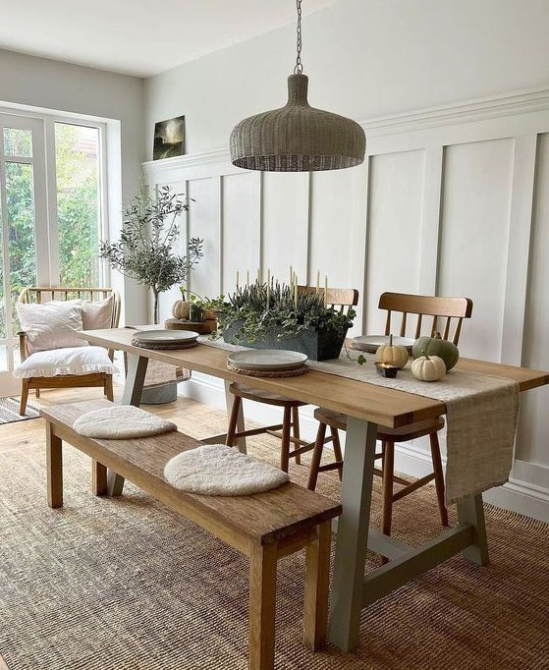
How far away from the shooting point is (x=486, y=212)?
2.74 metres

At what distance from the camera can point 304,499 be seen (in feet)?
5.51

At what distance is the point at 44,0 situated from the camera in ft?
10.8

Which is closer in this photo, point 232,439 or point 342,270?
point 232,439

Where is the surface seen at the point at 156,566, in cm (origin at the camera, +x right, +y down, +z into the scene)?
(-44, 86, 218)

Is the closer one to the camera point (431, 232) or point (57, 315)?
point (431, 232)

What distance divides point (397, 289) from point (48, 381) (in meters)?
2.36

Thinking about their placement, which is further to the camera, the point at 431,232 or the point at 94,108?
the point at 94,108

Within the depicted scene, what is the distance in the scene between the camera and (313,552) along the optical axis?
1692 mm

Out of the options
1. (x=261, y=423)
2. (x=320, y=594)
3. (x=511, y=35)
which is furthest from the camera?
(x=261, y=423)

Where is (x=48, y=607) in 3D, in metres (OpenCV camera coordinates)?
(-0.74, 0.89, 1.92)

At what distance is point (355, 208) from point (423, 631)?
2185mm

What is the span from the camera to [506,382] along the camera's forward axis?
1.85 m

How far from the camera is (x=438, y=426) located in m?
2.30

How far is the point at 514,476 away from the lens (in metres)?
2.75

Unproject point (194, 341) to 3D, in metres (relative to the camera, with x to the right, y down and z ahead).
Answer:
(-0.33, 0.03, 2.44)

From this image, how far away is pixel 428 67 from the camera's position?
291 centimetres

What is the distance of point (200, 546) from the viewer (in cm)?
233

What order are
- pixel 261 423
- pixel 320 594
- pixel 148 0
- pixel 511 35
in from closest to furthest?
pixel 320 594 → pixel 511 35 → pixel 148 0 → pixel 261 423

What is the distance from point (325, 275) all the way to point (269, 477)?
1.93 metres

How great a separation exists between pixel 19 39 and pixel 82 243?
1574 millimetres

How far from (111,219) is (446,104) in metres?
3.11

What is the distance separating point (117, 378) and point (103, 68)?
2.50 metres
